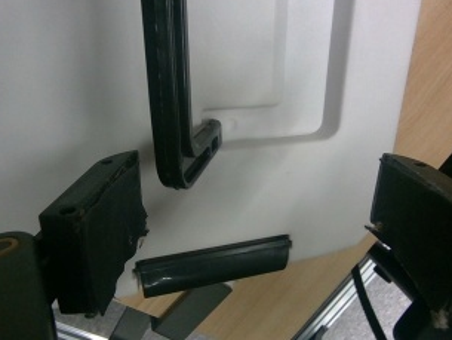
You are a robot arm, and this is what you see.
A curtain is raised over the photo from its bottom edge. Which of the black latch at (211, 265) or the black handle at (174, 95) gets covered first?
The black latch
If someone viewed this photo upside down, would the black latch at (211, 265) look lower than the black handle at (174, 95) to them?
No
